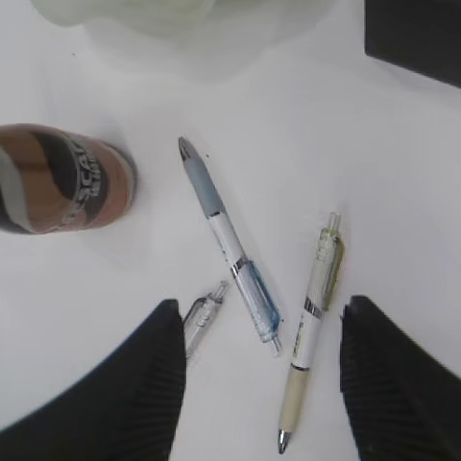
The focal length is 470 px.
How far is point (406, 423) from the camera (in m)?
0.074
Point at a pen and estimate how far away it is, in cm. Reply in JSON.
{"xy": [260, 306], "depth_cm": 28.8}
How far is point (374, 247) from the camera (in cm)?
28.4
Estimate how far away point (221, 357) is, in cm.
30.3
